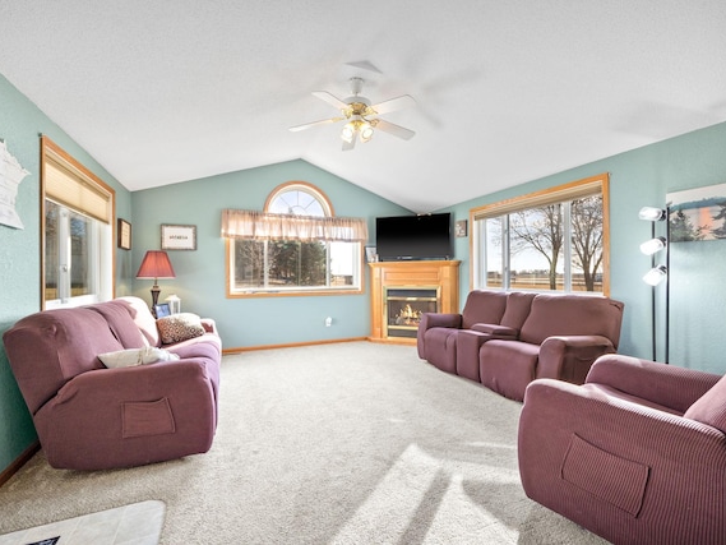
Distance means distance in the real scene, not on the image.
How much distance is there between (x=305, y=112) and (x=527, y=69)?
6.51 feet

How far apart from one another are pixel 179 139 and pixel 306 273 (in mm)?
2725

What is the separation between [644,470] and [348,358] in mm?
3695

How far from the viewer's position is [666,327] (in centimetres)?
285

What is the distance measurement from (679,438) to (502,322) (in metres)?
2.89

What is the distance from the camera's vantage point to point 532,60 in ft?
7.84

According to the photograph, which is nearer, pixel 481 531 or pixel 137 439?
pixel 481 531

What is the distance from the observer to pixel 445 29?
2222 mm

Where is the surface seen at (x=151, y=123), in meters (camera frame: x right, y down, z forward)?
(-1.69, -1.19, 2.98)

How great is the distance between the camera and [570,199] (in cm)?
384

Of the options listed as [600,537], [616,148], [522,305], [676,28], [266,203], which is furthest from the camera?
[266,203]

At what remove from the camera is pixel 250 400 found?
3209 millimetres

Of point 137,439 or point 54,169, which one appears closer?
point 137,439

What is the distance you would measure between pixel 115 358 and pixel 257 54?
2041 mm

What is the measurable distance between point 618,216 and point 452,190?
7.09 ft

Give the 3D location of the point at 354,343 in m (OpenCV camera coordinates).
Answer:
(-0.13, 1.08, 5.64)

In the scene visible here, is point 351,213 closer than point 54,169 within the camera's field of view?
No

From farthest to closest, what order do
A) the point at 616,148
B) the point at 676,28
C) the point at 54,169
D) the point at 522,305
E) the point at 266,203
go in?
1. the point at 266,203
2. the point at 522,305
3. the point at 616,148
4. the point at 54,169
5. the point at 676,28

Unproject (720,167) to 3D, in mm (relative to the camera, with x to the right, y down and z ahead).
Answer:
(2509, -734, 2625)

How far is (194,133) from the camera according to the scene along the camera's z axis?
3.43m

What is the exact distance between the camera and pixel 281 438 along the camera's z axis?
245cm

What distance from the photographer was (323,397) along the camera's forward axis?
10.7 feet

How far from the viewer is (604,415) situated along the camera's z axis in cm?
139
